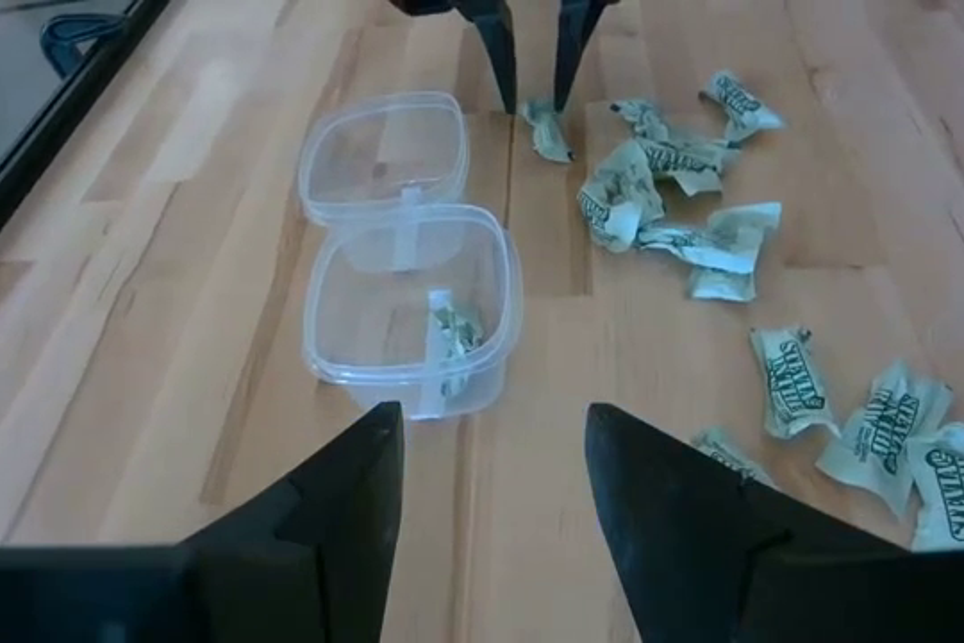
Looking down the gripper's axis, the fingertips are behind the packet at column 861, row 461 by 0.083 metres.
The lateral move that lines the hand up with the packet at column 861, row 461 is 0.141 metres right.
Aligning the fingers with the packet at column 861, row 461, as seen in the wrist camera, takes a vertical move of 0.062 metres down.
